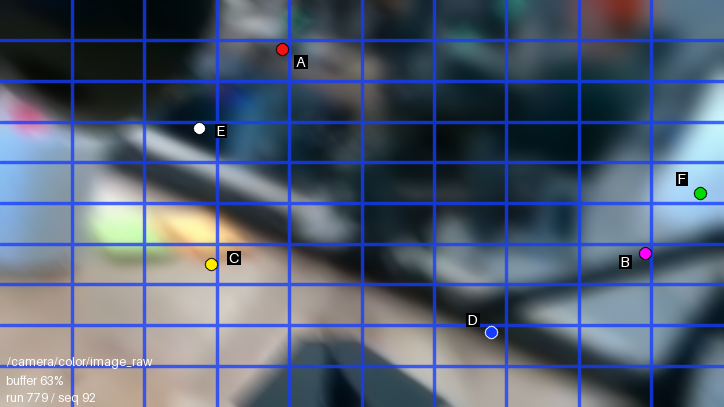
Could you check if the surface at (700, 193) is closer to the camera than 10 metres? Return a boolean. true
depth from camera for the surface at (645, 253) 0.74 metres
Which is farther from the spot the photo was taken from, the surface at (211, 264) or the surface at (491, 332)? the surface at (491, 332)
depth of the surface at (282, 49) 2.31 metres
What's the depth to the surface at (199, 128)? 2.50 metres
